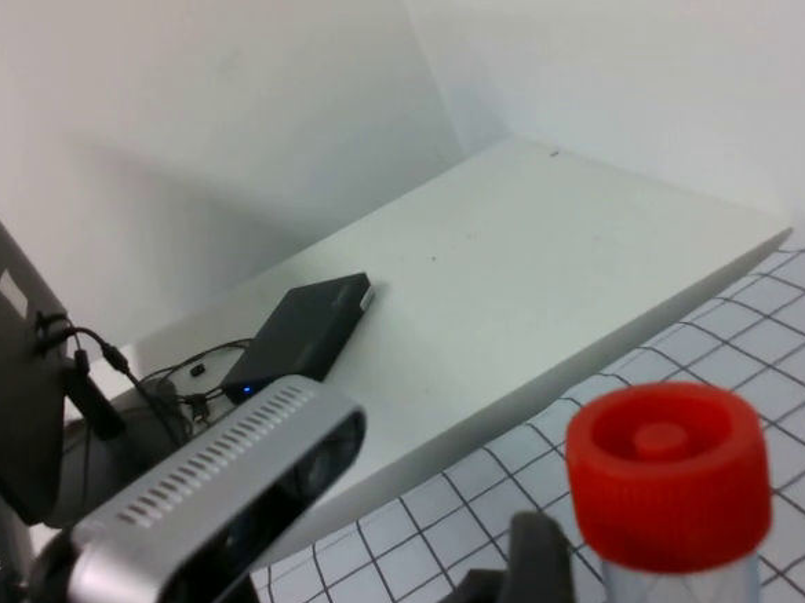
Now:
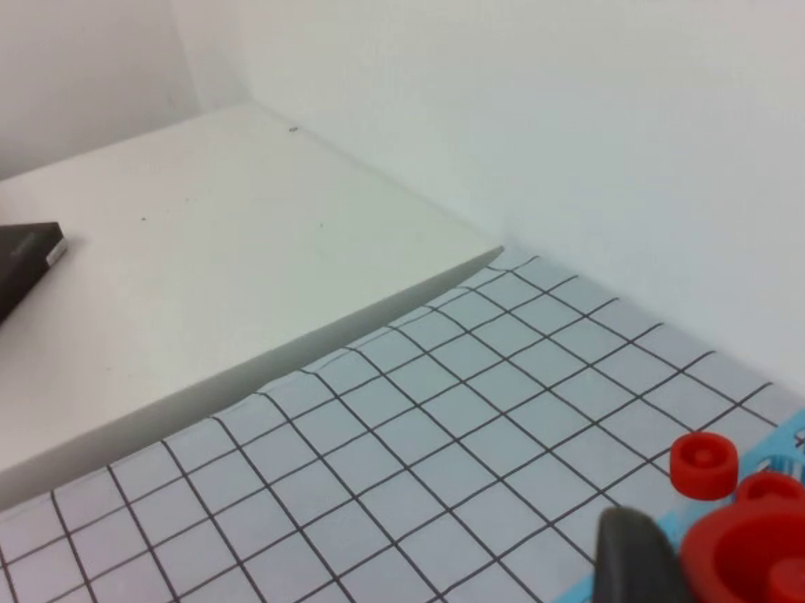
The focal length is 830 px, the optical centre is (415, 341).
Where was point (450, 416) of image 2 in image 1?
[761, 401]
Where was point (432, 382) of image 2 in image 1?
[737, 370]
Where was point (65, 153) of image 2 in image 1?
[355, 214]
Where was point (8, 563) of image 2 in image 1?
[377, 558]
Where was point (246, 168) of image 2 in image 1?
[516, 197]
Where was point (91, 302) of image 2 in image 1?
[402, 336]
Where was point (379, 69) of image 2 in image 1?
[637, 78]
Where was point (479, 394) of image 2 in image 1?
[789, 376]
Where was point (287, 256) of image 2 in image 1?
[568, 271]
